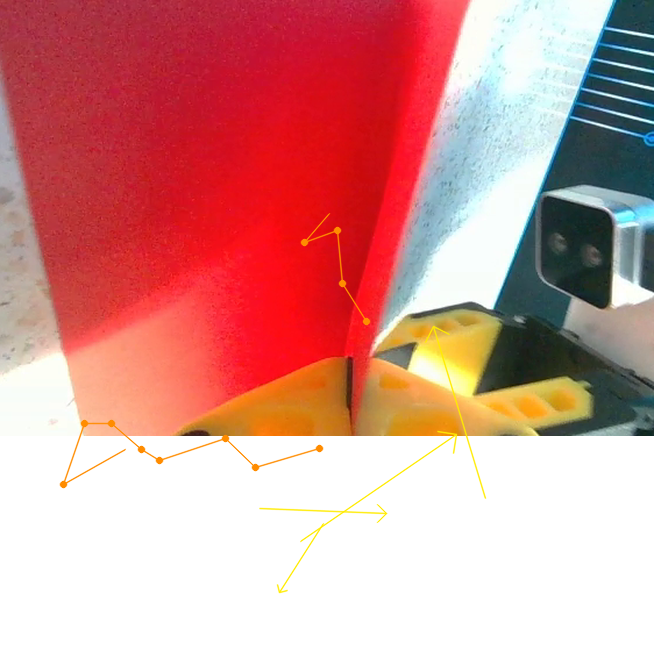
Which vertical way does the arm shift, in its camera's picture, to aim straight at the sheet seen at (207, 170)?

up

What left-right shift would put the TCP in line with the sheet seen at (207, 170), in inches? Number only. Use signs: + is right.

-1.2

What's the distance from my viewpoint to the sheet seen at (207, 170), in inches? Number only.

3.6

